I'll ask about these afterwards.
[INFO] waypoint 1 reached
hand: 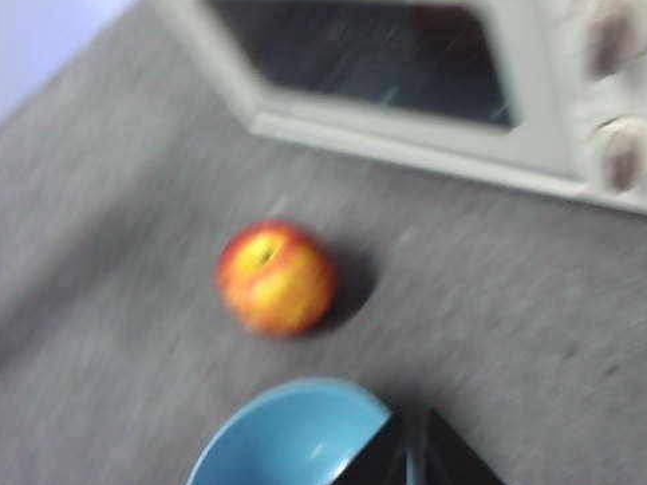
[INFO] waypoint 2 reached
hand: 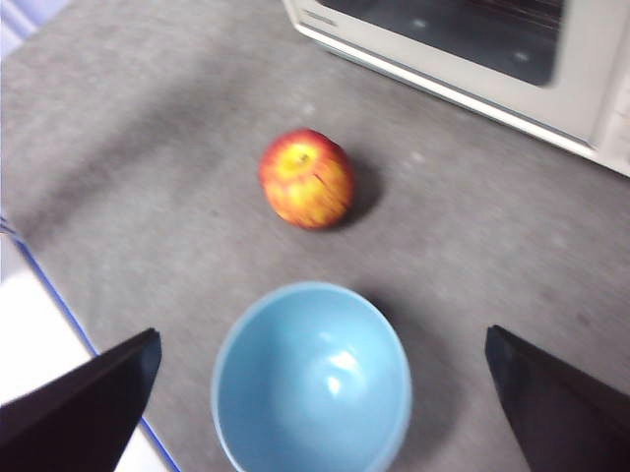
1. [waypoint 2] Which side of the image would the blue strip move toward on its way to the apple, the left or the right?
Right
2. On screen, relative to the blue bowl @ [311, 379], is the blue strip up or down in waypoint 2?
Up
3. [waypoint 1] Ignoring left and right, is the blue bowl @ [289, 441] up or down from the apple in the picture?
Down
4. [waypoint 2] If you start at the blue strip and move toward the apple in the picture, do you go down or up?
Up
